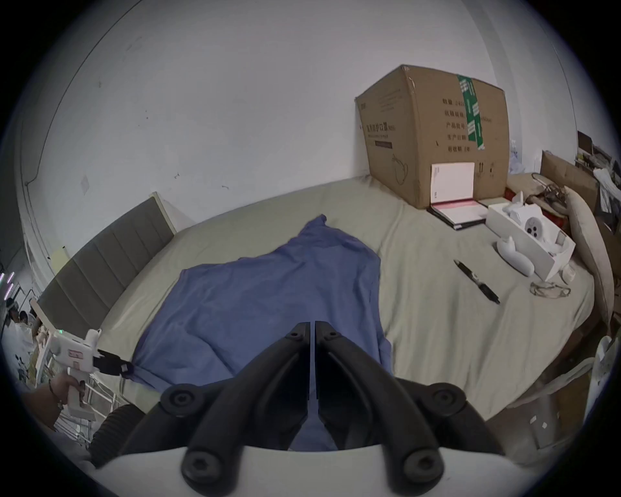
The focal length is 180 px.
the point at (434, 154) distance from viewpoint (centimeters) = 45.6
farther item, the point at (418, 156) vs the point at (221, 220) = point at (221, 220)
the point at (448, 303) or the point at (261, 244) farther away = point at (261, 244)
